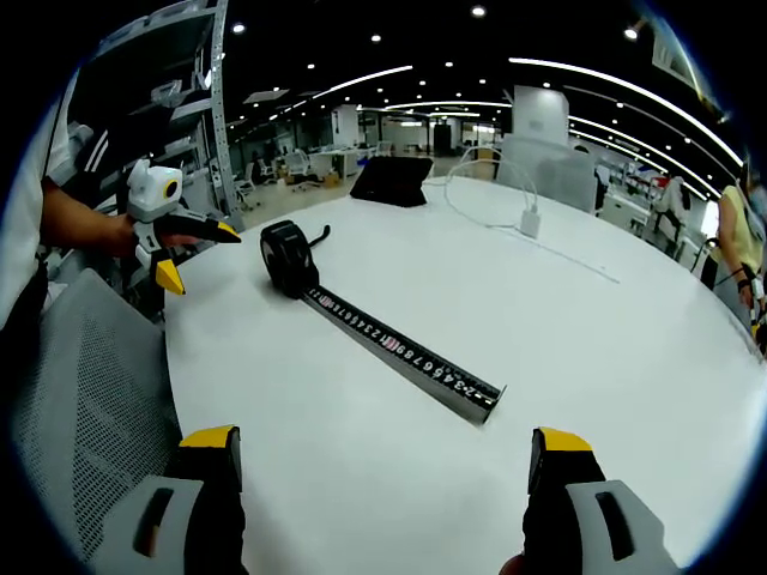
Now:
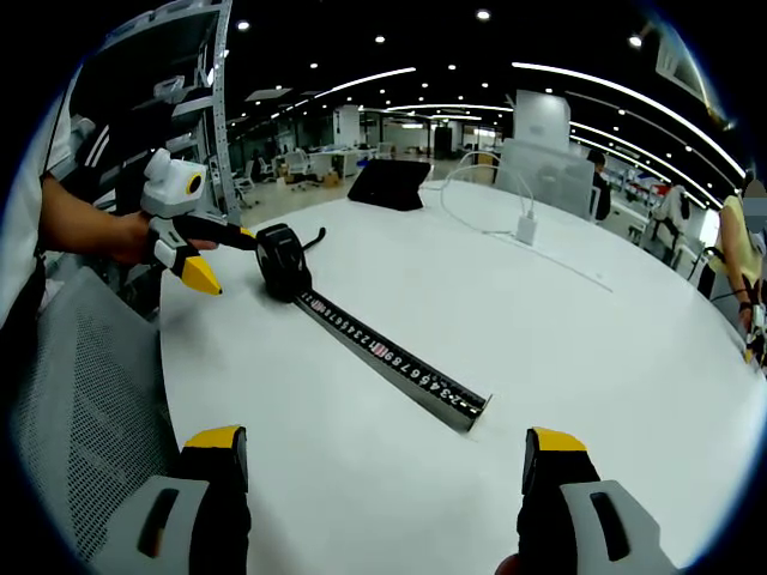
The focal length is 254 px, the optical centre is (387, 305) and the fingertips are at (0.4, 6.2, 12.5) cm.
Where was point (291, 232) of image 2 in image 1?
[297, 229]
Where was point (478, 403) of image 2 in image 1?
[493, 393]
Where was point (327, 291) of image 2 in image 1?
[334, 287]
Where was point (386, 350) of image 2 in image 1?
[397, 343]
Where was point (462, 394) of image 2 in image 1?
[476, 386]
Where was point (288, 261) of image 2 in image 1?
[294, 258]
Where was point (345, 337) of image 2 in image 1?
[355, 331]
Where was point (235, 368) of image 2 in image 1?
[238, 365]
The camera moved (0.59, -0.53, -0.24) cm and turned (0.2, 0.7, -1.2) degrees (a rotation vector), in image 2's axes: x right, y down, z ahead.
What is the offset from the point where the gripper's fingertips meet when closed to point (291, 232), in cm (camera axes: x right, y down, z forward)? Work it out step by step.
Same point in image 1: (297, 229)
Lens distortion: small
Without the rotation = (297, 229) rotated by (-0.2, -0.7, 1.2) degrees = (295, 228)
Disparity in x = 295 − 291 = 4 px, too small to triangulate
Depth by eye ≈ 27.6 cm
Right of the camera ≈ -11.2 cm
Down from the camera ≈ -8.5 cm
Offset = (right, down, depth) − fingertips = (-11.2, -8.5, 27.6) − (0.4, 6.2, 12.5) = (-11.6, -14.7, 15.1) cm
Would the fingertips close on that exact spot? no
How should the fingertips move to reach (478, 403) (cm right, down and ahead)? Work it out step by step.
Same point in image 1: (493, 393)
Lens distortion: small
Without the rotation = (493, 393) rotated by (-0.2, -0.7, 1.2) degrees = (488, 396)
Disparity in x = 488 − 478 = 10 px
Pixels from centre = 488 − 387 = 101 px
Depth = (focal length × move right − pixels from centre × move ahead) / disparity = (254 × 0.59 − 101 × (-0.24)) / 10 = (149.86 − (-24.24)) / 10 = 174.1 / 10 = 17.4 cm
Right of the camera ≈ 7.0 cm
Down from the camera ≈ 7.4 cm
Offset = (right, down, depth) − fingertips = (7.0, 7.4, 17.4) − (0.4, 6.2, 12.5) = (6.6, 1.2, 4.9) cm
Would the fingertips close on that exact spot? no
